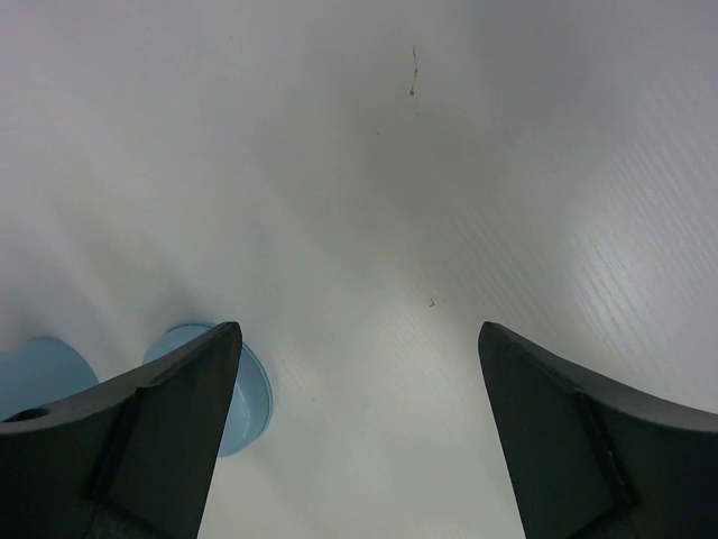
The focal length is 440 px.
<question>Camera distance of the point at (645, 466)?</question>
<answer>Roughly 6.2 cm.</answer>
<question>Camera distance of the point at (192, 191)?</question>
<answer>Roughly 29.9 cm.</answer>
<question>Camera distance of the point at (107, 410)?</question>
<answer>Roughly 7.6 cm.</answer>
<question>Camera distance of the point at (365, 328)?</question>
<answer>Roughly 28.6 cm.</answer>
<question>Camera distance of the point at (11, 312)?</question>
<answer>Roughly 40.3 cm.</answer>
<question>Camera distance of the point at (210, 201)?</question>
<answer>Roughly 29.7 cm.</answer>
